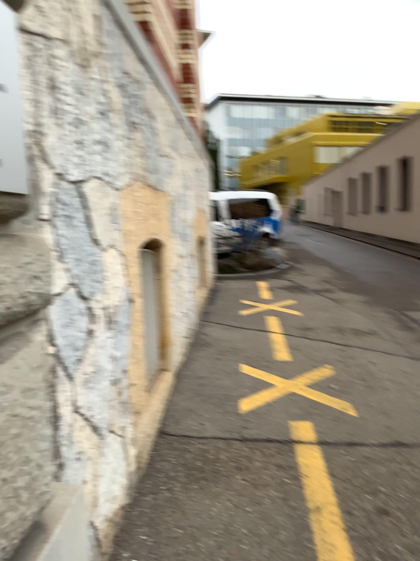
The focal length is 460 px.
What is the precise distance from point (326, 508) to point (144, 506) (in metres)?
0.86

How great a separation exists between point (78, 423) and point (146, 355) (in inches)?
50.9

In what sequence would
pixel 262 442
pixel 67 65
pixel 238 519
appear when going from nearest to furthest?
pixel 67 65, pixel 238 519, pixel 262 442

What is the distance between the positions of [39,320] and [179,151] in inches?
124

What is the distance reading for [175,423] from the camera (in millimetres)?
3055

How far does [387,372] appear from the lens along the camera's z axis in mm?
3924

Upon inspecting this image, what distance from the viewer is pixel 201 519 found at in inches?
83.5

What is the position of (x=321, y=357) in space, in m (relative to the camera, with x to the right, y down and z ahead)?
(1.05, 0.77, 4.32)

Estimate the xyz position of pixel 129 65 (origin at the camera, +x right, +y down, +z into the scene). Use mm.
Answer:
(-413, -1074, 2381)

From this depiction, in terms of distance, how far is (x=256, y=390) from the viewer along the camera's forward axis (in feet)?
11.9

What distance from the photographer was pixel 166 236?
3.35 m

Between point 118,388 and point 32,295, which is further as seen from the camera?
point 118,388

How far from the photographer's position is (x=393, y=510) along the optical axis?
85.0 inches

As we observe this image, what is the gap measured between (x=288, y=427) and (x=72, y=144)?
2.26 m

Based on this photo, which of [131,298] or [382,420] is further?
[382,420]

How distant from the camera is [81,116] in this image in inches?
66.0

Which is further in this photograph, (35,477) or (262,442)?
(262,442)

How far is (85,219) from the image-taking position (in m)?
1.72

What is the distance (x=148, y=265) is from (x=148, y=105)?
1.03 metres

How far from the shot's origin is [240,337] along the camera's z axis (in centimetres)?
495

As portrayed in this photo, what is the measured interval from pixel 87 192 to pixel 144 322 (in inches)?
53.1

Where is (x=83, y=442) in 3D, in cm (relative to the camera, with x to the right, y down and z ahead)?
(-45, 60, 164)

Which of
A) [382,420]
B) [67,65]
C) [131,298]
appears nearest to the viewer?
[67,65]
